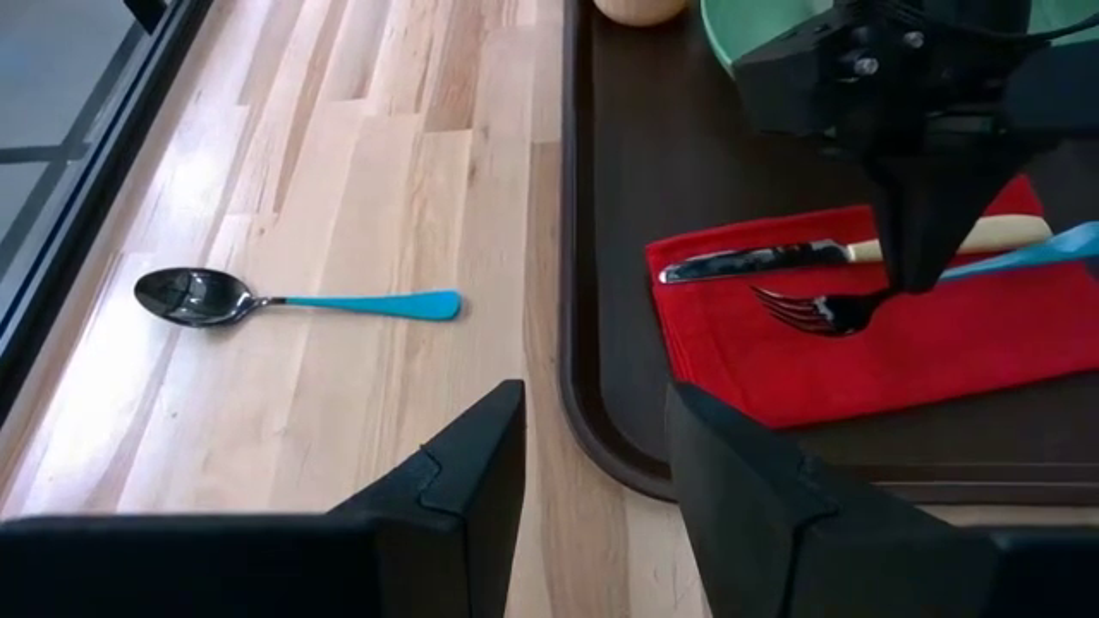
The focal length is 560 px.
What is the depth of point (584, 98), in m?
0.40
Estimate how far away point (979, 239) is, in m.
0.30
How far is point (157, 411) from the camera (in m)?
0.32
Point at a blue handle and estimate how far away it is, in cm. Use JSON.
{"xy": [430, 306], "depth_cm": 33.5}
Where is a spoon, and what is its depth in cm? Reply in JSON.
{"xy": [196, 297], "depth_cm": 33.8}
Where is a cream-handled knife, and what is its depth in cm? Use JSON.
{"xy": [1005, 232], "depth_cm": 30.5}
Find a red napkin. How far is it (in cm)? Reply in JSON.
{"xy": [993, 333], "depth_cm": 28.4}
